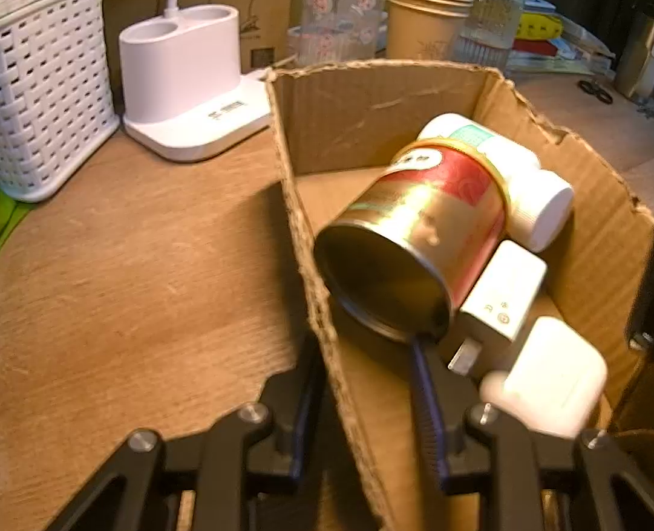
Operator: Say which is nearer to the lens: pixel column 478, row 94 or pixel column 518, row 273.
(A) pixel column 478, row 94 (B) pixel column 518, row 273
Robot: (B) pixel column 518, row 273
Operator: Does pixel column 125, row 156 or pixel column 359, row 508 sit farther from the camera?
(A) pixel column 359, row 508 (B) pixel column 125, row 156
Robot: (B) pixel column 125, row 156
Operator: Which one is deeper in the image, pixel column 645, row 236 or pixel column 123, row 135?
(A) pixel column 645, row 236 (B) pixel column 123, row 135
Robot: (B) pixel column 123, row 135
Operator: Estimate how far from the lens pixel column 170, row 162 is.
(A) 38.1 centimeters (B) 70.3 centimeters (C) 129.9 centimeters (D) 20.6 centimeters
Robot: (D) 20.6 centimeters
